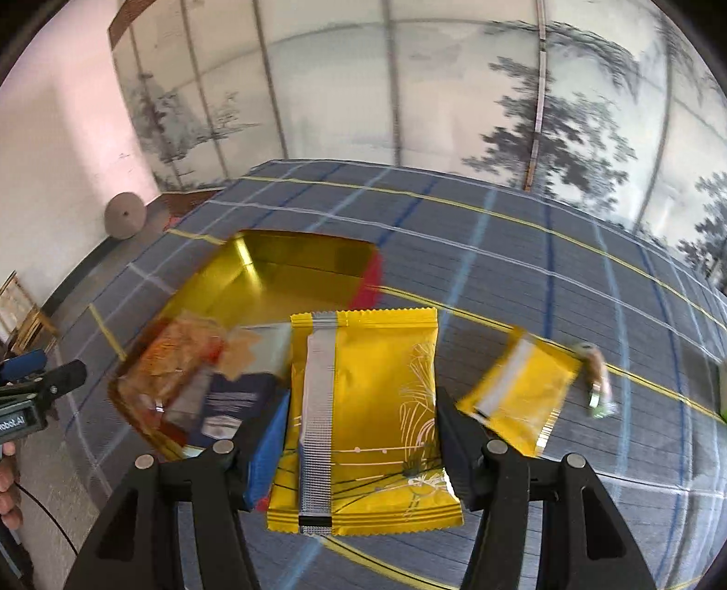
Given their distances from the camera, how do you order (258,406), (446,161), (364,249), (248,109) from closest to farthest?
(258,406) → (364,249) → (446,161) → (248,109)

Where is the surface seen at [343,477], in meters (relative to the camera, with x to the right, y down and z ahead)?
(-0.007, 0.061, 0.082)

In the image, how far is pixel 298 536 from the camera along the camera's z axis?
0.130m

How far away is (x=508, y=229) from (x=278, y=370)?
34.3 centimetres

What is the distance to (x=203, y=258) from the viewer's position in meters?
0.363

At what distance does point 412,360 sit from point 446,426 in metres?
0.033

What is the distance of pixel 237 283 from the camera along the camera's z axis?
30.9cm

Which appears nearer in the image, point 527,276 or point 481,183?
point 527,276

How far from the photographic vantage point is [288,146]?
42.83 inches

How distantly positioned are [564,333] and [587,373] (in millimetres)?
48

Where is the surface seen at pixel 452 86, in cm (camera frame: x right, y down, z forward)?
(28.3, -67.4, 69.9)

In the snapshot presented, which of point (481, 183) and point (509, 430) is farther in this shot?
point (481, 183)

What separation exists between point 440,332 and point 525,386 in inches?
3.50

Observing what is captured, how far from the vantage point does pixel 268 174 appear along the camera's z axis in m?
0.580

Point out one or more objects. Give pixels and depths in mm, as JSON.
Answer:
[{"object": "open gold tin", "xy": [290, 269], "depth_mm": 315}, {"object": "gold packet", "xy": [364, 420], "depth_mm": 96}, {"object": "small blurred wrapper", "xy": [595, 379], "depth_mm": 174}, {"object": "blue-labelled pouch", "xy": [235, 403], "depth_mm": 159}]

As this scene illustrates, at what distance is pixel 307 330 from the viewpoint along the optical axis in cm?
12.4

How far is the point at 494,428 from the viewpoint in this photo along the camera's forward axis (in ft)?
0.529

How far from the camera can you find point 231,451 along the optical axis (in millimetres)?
65
